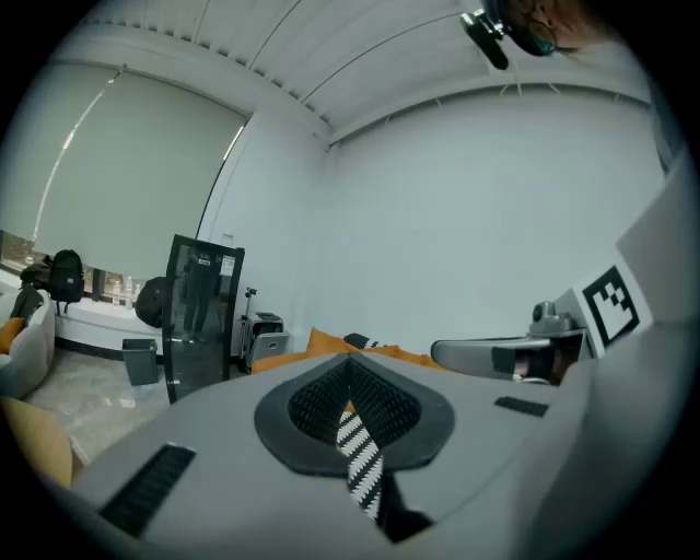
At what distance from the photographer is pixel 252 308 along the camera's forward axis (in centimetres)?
141.6

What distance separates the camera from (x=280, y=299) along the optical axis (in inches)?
63.36

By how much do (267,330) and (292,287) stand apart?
0.522 metres

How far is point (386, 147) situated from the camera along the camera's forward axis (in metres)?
1.407

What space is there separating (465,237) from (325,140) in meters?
2.140

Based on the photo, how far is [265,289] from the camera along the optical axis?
150.2cm

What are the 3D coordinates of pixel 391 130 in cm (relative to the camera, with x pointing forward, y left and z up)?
(141.2, -44.7, 158.5)

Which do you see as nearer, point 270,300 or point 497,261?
point 497,261

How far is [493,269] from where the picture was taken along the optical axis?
0.772m

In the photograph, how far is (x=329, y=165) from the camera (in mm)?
1829

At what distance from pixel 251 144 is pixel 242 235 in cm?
94.7

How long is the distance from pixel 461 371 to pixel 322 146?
2532 millimetres

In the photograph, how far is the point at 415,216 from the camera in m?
1.126

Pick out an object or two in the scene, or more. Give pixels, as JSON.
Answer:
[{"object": "blanket", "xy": [361, 461]}]

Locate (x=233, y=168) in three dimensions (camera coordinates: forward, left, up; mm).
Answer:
(1176, 1067, 999)

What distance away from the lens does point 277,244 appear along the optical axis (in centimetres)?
156.3

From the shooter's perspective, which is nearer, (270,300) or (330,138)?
(270,300)

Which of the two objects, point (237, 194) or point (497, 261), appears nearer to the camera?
point (497, 261)
